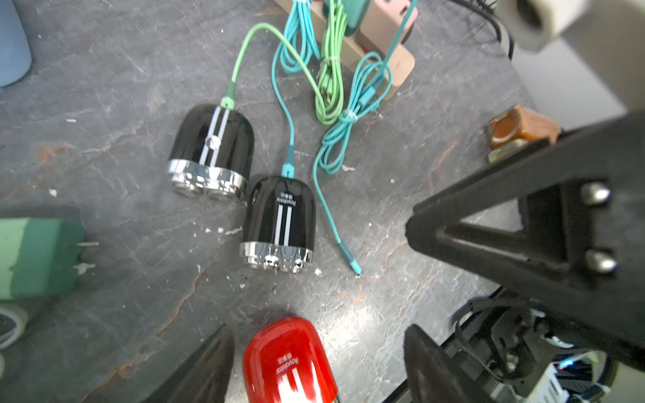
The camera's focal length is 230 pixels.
How deep is the beige power strip relative to the fingertips, in the gripper's pointing direction in cm? Round it. Tell me briefly.
Answer: 24 cm ahead.
Operator check: the beige power strip left or right of TCP? Tell me briefly.
Answer: Right, no doubt.
